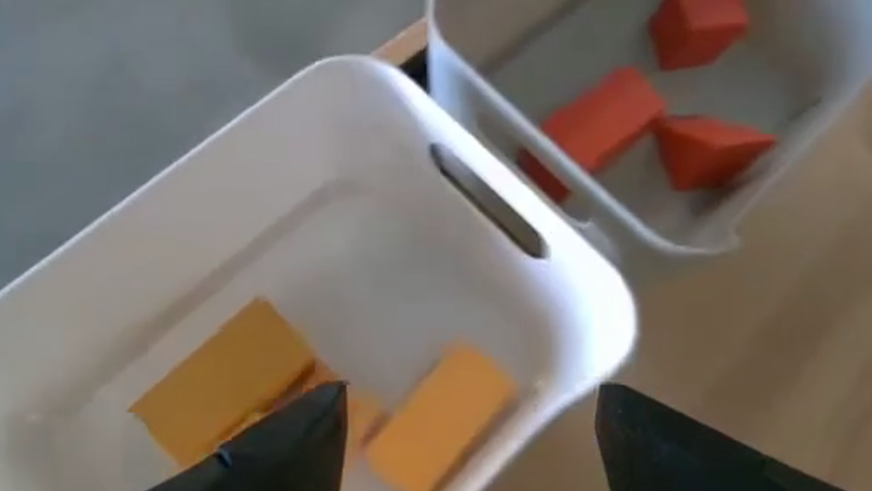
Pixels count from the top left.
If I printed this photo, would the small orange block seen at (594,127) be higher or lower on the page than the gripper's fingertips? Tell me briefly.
The small orange block seen at (594,127) is higher in the photo.

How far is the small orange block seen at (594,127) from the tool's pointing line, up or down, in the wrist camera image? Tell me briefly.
Should be 48 mm up.

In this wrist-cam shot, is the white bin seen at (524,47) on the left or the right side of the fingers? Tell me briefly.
Right, no doubt.

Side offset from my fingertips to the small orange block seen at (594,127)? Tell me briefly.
Around 60 mm right.

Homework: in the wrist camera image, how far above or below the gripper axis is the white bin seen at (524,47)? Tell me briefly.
Moving 85 mm up aligns it.

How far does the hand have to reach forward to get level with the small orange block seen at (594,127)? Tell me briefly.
About 160 mm, forward only.

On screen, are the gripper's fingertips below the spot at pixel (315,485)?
No.

